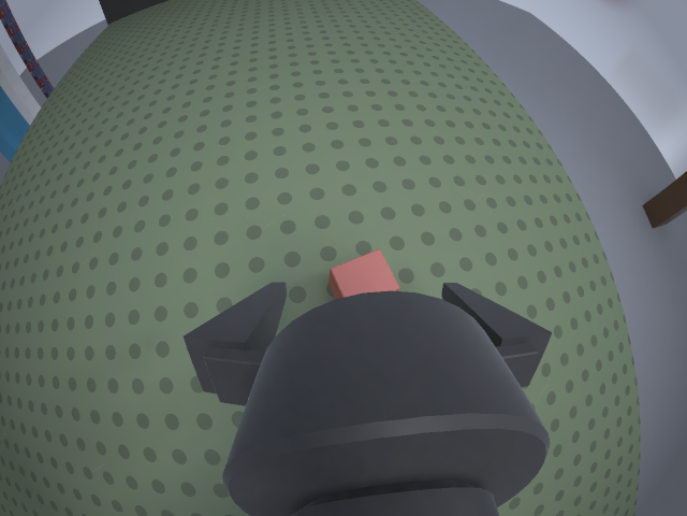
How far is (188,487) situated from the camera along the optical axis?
142 mm

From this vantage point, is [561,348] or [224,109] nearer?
[561,348]

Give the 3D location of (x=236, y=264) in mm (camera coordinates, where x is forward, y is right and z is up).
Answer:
(212, -84, -5)

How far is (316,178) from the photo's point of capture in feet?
0.812

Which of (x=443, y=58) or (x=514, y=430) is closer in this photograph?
(x=514, y=430)

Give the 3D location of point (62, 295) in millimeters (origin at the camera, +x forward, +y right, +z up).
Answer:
(182, -280, -37)

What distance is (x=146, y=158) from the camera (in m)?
0.246

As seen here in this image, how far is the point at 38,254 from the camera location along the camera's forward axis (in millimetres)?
192

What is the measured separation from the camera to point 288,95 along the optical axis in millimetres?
292

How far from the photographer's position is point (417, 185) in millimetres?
255

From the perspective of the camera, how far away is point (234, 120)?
27.1 cm

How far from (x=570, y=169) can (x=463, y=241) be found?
5.314 ft

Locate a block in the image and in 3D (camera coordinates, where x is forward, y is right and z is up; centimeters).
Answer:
[362, 276], at (18.1, 1.2, -1.2)

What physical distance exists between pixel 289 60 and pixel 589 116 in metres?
2.683

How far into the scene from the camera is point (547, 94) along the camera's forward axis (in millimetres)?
1537

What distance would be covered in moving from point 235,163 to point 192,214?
6.4 centimetres

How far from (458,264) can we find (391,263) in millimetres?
60

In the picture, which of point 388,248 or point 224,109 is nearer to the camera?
point 388,248
